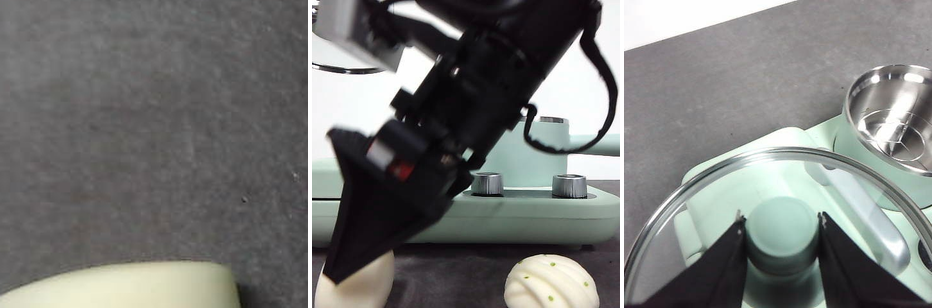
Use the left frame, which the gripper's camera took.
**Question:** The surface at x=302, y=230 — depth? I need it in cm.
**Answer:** 16.7 cm

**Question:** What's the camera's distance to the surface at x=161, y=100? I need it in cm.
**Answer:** 18.0 cm

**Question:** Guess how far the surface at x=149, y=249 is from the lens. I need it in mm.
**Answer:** 163 mm

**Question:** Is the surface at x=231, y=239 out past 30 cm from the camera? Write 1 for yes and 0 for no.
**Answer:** 0

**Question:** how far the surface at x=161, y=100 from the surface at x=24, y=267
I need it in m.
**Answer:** 0.066 m

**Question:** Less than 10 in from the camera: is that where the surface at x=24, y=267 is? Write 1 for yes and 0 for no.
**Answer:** 1

